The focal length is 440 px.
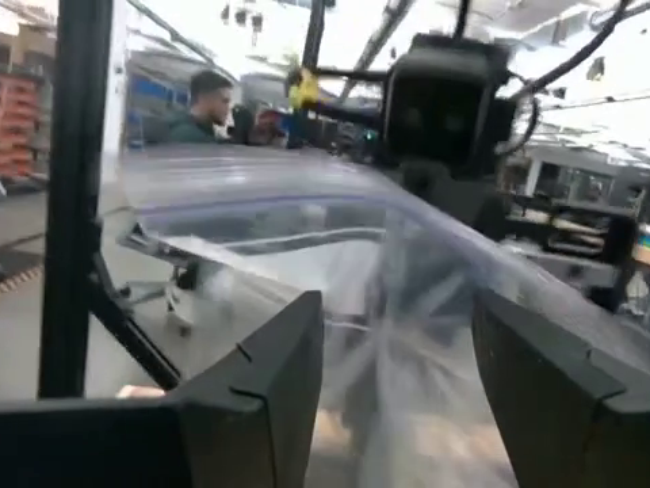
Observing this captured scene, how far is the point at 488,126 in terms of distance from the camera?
186 mm

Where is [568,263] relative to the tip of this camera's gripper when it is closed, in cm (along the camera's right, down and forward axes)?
(8.4, -0.9, 7.1)

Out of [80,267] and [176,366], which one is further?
[176,366]

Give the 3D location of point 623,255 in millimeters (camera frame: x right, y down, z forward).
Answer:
(127, 5, 176)

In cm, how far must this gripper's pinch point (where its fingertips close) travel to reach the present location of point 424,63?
12.3

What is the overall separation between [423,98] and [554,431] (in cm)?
15.0

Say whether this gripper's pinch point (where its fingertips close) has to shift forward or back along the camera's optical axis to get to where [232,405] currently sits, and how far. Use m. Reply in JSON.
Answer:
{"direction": "back", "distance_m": 0.049}

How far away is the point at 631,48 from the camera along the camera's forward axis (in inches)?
144.84

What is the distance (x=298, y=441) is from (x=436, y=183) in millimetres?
128

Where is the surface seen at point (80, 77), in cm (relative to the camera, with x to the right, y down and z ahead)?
(-22.3, -15.2, 41.9)

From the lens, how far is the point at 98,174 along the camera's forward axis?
0.446 metres

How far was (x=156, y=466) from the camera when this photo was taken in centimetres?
3.7

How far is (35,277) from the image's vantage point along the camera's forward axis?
2.692m

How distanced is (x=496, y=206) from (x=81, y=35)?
417 mm

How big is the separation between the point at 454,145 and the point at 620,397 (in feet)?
0.476

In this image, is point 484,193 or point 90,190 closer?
point 484,193

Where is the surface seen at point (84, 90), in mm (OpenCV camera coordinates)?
(-221, -142, 422)

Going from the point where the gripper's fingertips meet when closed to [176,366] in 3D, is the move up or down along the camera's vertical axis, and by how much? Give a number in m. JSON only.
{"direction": "down", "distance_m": 0.117}

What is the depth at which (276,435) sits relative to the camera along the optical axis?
6.8cm

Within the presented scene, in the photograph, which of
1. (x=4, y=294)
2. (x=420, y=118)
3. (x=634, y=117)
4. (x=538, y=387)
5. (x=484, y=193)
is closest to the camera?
(x=538, y=387)

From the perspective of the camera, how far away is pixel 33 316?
7.542ft

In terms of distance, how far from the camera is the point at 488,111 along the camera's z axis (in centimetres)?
18.4

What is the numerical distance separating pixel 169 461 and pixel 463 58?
18.9 cm

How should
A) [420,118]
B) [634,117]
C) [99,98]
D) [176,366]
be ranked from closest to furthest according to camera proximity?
[420,118]
[99,98]
[176,366]
[634,117]

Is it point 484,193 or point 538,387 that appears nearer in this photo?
point 538,387

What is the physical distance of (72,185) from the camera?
17.18 inches

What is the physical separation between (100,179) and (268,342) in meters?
0.435
